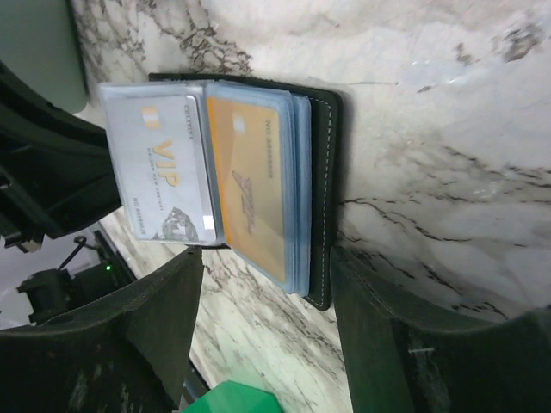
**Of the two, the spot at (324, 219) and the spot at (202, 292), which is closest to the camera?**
the spot at (324, 219)

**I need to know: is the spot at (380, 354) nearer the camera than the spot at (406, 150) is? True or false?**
true

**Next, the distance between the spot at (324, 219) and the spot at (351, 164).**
2.6cm

